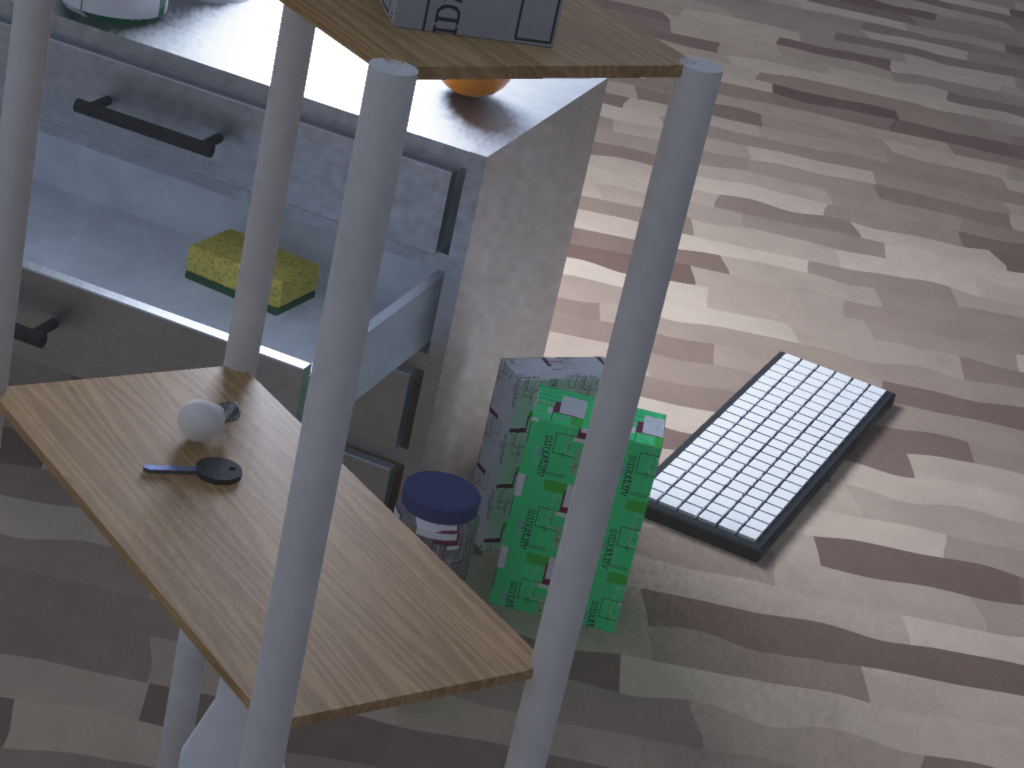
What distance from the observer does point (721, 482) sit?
2010mm

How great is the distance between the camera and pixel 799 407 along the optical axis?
219.5cm

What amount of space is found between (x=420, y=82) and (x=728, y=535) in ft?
1.570

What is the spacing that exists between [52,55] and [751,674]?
28.94 inches

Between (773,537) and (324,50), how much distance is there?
0.574 m

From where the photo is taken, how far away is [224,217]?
181.6 centimetres

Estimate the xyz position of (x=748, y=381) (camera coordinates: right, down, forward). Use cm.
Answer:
(23.8, -0.3, 223.7)

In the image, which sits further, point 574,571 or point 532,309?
point 532,309

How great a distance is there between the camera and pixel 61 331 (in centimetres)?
156.0

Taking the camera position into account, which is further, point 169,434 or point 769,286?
point 769,286

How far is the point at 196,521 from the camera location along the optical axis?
115.3 centimetres

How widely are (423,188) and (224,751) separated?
56.0 centimetres

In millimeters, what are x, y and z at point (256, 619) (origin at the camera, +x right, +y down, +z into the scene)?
(-124, 115, 1081)

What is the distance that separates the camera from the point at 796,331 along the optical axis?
241.8cm

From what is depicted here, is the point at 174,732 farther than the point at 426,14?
Yes

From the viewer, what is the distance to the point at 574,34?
0.968 meters

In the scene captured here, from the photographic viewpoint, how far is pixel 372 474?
176.7 centimetres
